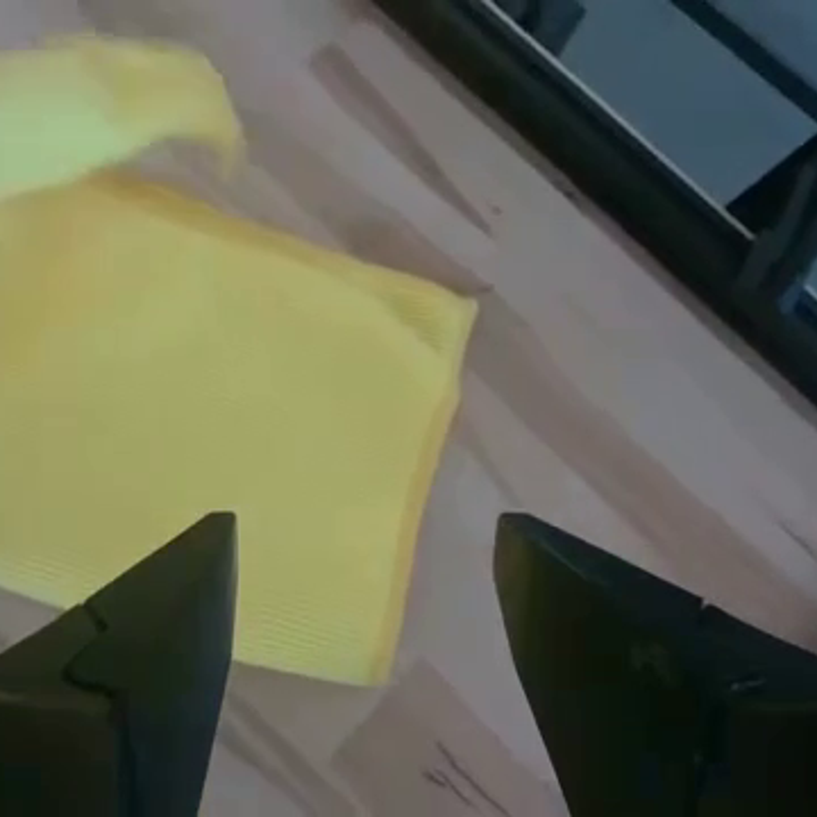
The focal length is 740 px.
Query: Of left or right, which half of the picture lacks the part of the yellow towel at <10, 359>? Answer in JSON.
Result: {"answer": "right"}
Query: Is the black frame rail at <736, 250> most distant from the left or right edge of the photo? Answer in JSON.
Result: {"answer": "left"}
